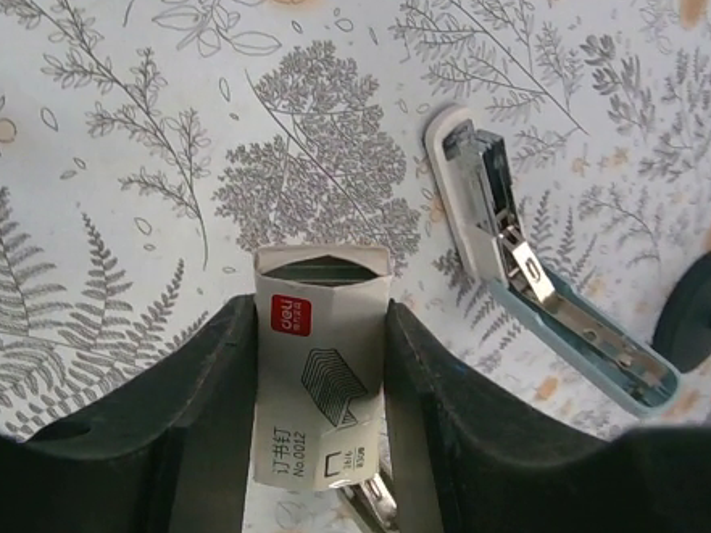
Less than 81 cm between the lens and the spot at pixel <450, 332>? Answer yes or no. yes
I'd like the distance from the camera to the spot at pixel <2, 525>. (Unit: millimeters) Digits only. 39
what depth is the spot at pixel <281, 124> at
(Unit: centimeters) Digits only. 25.0
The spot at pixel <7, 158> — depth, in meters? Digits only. 0.196
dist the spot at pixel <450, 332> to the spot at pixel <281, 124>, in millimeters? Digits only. 176
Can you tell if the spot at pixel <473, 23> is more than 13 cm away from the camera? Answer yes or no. yes
